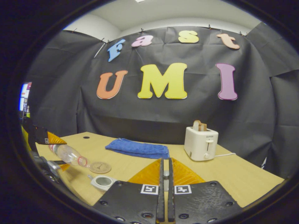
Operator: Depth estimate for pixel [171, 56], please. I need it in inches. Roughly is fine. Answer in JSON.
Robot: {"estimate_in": 26}
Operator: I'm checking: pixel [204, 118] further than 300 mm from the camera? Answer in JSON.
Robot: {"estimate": true}
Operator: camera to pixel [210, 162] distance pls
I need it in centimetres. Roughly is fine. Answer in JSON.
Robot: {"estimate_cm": 35}
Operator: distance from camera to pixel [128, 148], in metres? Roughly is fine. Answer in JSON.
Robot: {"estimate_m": 0.50}
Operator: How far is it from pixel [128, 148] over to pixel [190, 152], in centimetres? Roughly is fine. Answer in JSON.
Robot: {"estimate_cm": 33}
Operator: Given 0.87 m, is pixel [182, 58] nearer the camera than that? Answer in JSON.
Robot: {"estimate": true}
